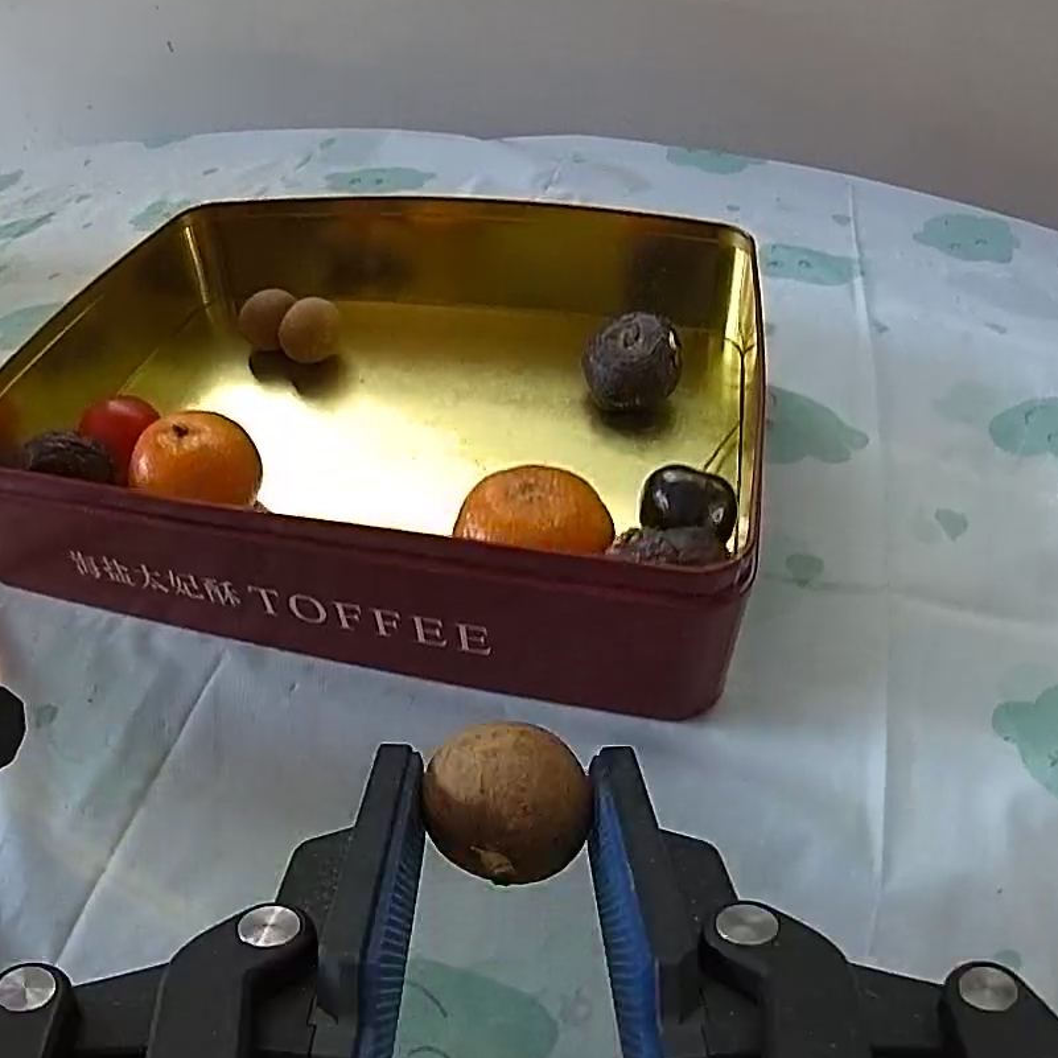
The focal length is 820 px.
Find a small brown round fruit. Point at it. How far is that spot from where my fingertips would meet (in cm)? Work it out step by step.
Where the fingertips would meet: at (513, 788), depth ≈ 12.9 cm
Small brown round fruit: at (503, 790), depth ≈ 10.7 cm
Ahead = object depth - fingertip depth = 10.7 - 12.9 = -2.2 cm
Right of the fingertips ≈ -0.1 cm
Down from the fingertips ≈ -0.6 cm
Total distance = sqrt(ahead^2 + right^2 + down^2) = sqrt((-2.2)^2 + (-0.1)^2 + (-0.6)^2) = 2.3 cm
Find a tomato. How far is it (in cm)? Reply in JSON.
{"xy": [114, 422], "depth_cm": 24.1}
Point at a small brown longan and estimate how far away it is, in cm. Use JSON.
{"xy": [312, 325], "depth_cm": 28.9}
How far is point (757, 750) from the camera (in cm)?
18.4
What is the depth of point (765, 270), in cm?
34.8
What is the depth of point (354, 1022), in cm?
6.8
